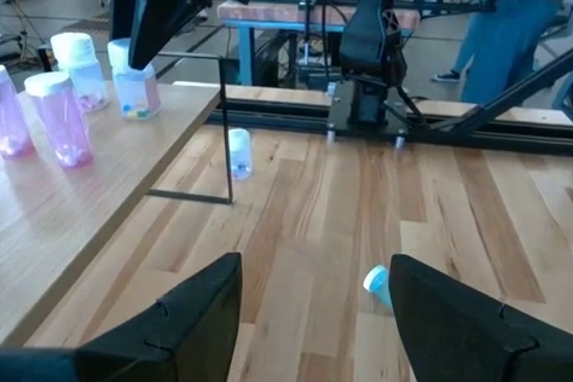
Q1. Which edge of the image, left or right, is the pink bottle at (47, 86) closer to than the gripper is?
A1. Left.

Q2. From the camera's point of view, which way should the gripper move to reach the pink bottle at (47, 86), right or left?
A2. Left.

